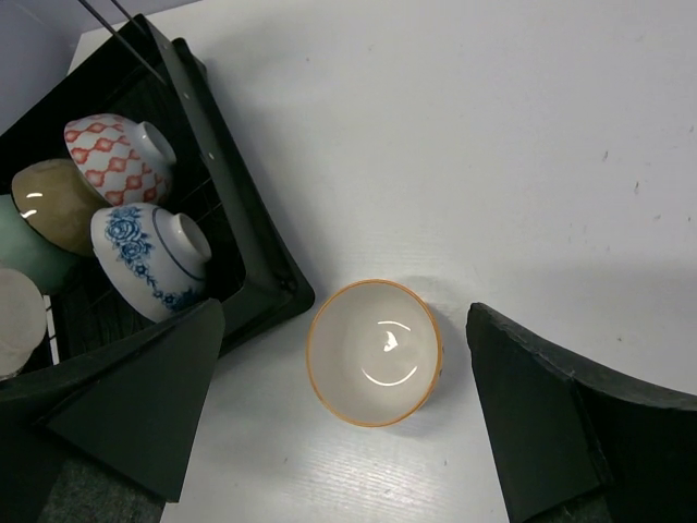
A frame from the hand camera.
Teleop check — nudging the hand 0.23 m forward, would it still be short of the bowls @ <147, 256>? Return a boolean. False
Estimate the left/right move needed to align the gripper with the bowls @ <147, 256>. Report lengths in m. 0.160 m left.
